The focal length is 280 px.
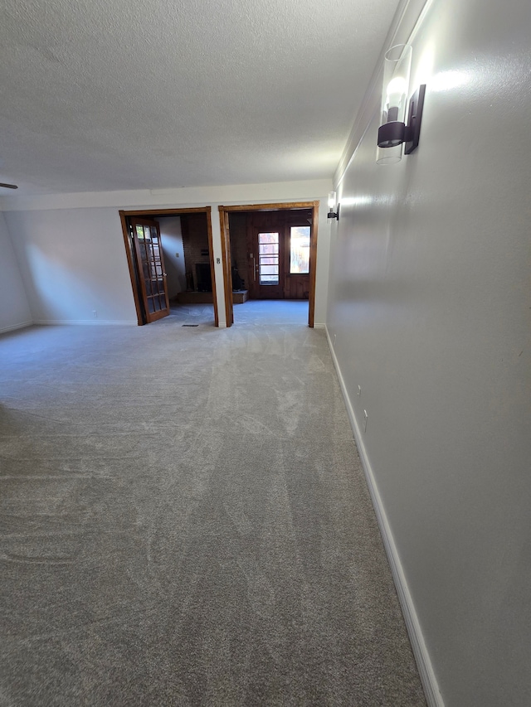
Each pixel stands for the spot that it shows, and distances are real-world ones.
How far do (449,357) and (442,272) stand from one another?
0.27m

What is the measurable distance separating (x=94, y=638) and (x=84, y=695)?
0.15 meters

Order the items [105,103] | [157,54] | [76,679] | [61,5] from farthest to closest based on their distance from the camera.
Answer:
[105,103]
[157,54]
[61,5]
[76,679]

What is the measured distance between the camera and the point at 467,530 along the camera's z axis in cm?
71

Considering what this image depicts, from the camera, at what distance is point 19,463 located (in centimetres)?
195

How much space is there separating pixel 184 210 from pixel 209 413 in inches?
164

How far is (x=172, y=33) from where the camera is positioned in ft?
4.77

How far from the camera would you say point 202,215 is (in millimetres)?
8016

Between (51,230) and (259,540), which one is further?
(51,230)

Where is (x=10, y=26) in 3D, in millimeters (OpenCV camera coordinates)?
(-1270, -1627, 1408)

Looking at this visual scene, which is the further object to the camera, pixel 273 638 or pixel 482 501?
pixel 273 638

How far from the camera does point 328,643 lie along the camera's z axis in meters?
1.01

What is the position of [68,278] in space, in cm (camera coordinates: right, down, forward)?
(-405, -154, 582)

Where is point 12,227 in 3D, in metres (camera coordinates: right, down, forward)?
(-5.05, -2.51, 5.63)

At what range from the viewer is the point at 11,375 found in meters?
3.46

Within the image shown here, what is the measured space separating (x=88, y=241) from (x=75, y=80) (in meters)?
4.36

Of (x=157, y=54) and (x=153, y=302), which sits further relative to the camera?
(x=153, y=302)

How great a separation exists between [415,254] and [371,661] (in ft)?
4.81

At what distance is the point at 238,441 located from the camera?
2.13 m

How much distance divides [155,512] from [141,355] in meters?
2.90

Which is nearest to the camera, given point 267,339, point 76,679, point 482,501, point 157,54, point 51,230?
point 482,501

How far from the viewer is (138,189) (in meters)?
4.99

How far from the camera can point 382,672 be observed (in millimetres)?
940
